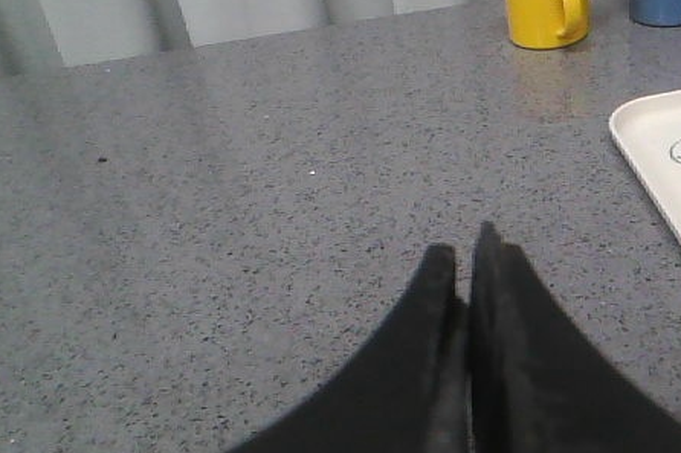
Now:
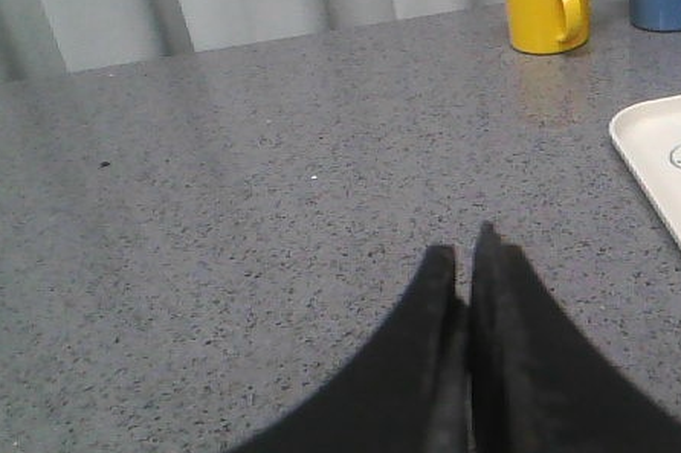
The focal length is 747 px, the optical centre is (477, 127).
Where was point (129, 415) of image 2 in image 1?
[126, 412]
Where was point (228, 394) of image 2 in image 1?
[226, 390]
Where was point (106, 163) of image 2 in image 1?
[103, 159]
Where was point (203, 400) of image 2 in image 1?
[201, 397]
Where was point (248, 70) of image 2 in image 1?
[246, 66]
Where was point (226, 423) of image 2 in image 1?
[224, 420]
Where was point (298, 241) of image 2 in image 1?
[296, 237]
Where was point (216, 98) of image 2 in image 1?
[214, 93]
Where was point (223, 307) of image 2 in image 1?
[221, 303]
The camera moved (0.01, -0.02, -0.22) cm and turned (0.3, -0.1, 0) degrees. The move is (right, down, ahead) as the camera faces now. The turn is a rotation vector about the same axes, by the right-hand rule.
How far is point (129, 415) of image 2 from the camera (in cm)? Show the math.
In image 1: (126, 412)
Lens distortion: small
Without the rotation = (126, 412) rotated by (-0.3, 0.1, 0) degrees = (127, 416)
Shift in x = 127 - 129 = -2 px, too small to triangulate
Depth ≈ 32.4 cm
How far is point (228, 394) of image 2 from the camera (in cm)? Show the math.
In image 1: (226, 390)
Lens distortion: small
Without the rotation = (226, 390) rotated by (-0.3, 0.1, 0) degrees = (227, 394)
Shift in x = 227 - 228 = -1 px, too small to triangulate
Depth ≈ 32.7 cm
